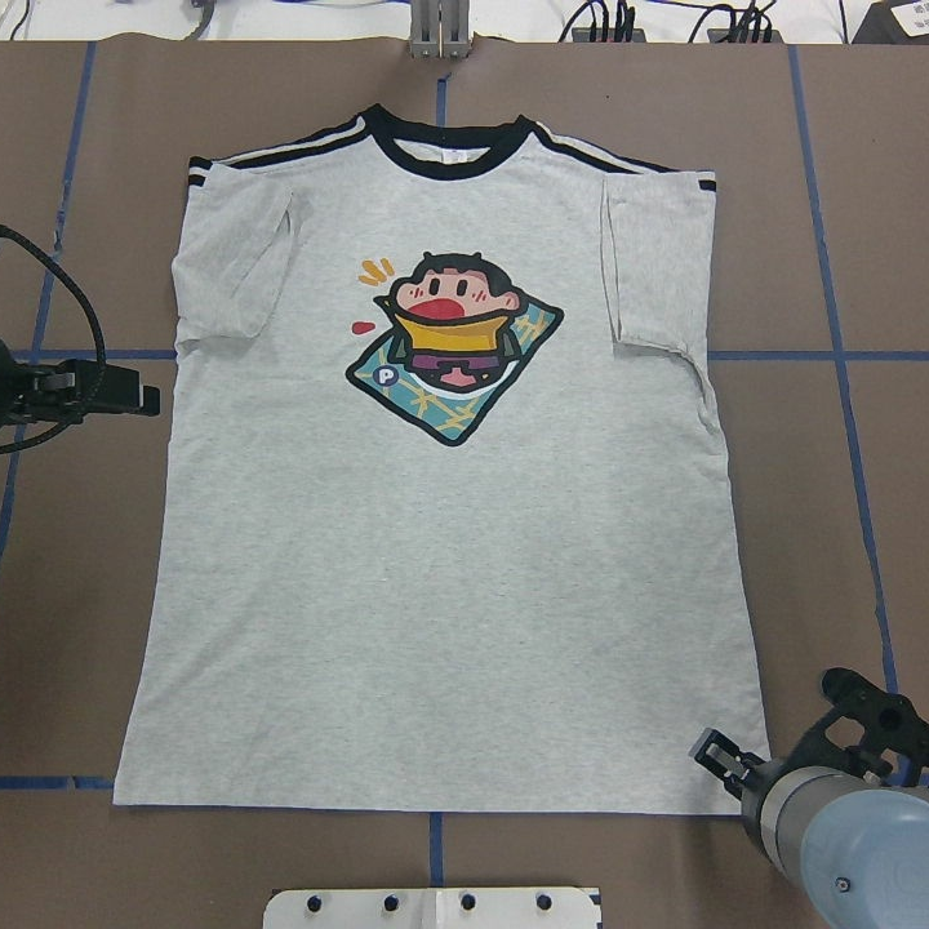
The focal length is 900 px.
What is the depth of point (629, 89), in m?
1.02
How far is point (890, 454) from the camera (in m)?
0.86
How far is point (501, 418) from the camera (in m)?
0.87
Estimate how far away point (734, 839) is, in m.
0.74
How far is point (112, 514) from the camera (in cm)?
83.3
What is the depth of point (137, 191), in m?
0.96
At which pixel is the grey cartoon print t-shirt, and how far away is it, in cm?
(443, 515), 83.7 cm
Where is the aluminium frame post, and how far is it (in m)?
(439, 29), 0.991 m
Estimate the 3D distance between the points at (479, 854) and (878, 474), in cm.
50.6
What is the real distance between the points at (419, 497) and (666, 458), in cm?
23.4
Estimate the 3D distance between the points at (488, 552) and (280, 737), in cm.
24.1
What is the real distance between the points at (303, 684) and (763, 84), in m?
0.82
